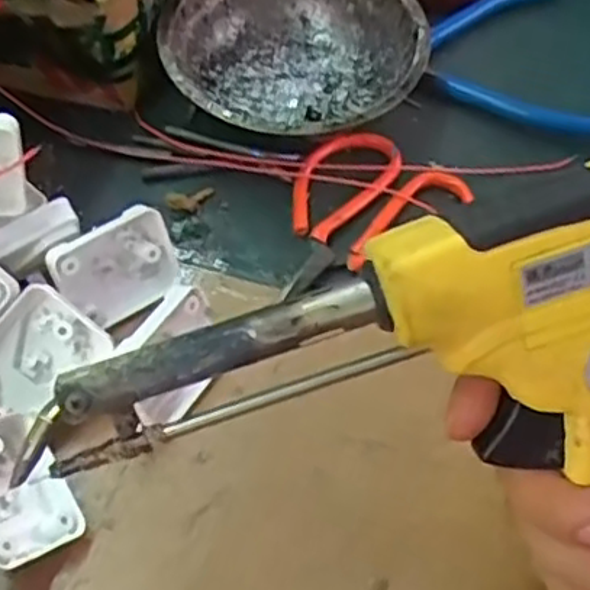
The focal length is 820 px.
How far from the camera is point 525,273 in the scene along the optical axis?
8.07 inches

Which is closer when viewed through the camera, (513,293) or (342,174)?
(513,293)

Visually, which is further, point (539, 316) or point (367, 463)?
point (367, 463)

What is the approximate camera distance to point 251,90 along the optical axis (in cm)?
41.0

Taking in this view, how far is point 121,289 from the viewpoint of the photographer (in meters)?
0.34

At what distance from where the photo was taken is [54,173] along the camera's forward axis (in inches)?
15.42

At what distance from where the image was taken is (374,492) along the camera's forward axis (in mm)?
304

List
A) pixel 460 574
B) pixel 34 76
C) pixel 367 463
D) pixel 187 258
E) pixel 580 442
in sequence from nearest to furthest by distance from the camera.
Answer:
pixel 580 442 < pixel 460 574 < pixel 367 463 < pixel 187 258 < pixel 34 76

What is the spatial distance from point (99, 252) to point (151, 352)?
13.5 cm

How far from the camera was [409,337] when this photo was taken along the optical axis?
208mm

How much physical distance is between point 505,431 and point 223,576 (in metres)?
0.11

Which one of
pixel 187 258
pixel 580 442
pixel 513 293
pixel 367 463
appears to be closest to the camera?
pixel 513 293

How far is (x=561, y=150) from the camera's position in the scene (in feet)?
1.37

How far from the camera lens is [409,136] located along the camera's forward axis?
42.9 centimetres

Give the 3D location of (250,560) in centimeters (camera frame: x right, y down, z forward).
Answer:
(-1.6, 9.2, 28.5)

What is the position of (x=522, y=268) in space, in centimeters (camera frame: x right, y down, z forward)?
(5.7, -0.7, 20.4)

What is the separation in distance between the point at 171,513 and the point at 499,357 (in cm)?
14.0

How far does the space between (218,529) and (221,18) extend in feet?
0.89

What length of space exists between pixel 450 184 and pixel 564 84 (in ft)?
0.46

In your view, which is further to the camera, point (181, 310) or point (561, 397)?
point (181, 310)

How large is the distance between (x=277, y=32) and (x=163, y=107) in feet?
0.27

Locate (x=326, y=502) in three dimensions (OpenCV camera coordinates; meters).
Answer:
(0.012, 0.076, 0.301)

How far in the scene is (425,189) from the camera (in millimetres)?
391
